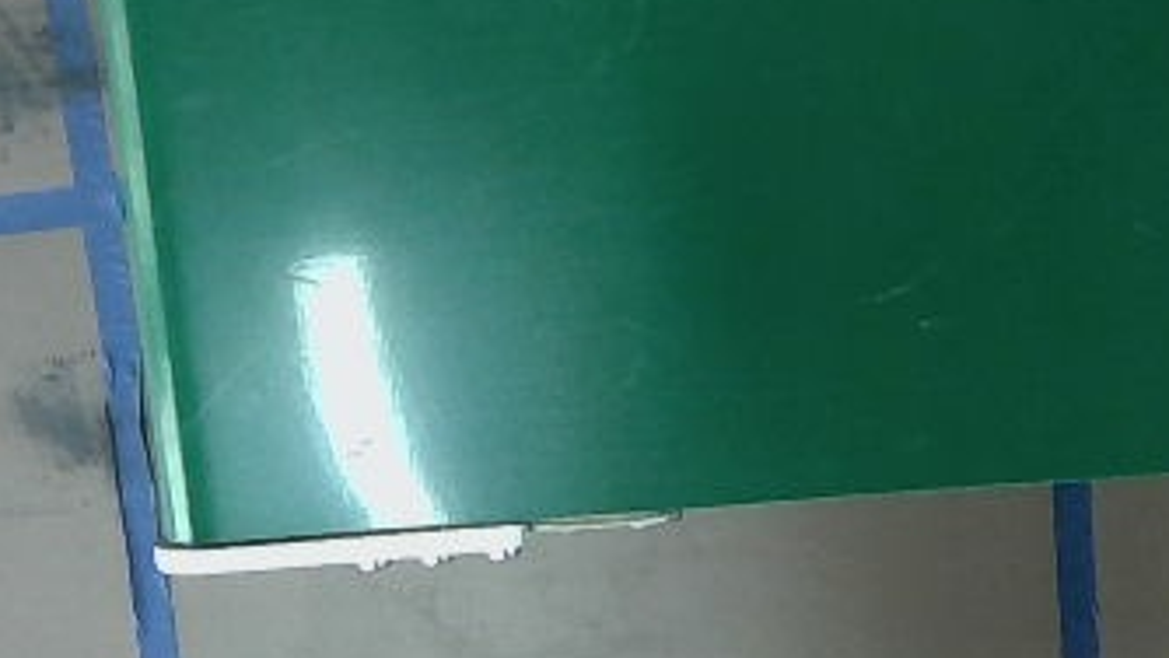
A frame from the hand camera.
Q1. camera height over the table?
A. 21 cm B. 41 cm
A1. B

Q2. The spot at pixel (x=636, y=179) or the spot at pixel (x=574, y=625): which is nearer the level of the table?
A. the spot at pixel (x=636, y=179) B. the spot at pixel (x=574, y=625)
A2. B

